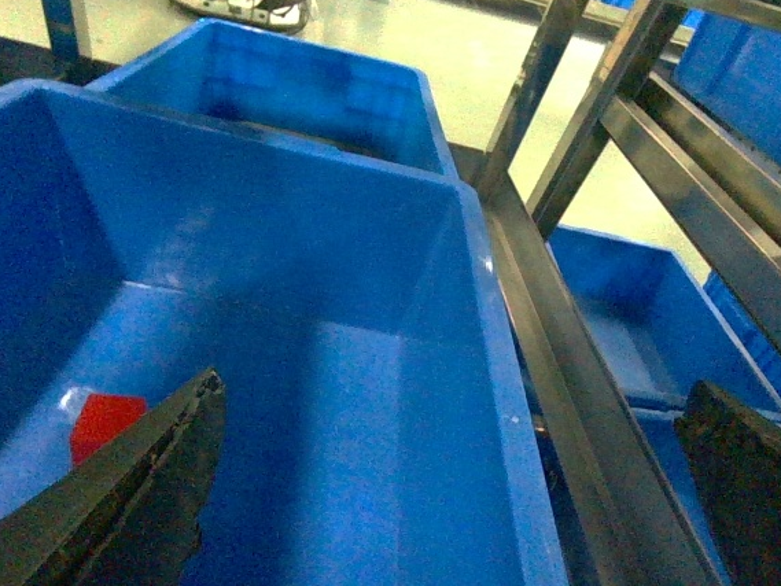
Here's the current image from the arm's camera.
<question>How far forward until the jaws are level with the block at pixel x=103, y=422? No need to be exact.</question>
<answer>17 centimeters.</answer>
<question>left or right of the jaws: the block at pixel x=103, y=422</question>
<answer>Left.</answer>
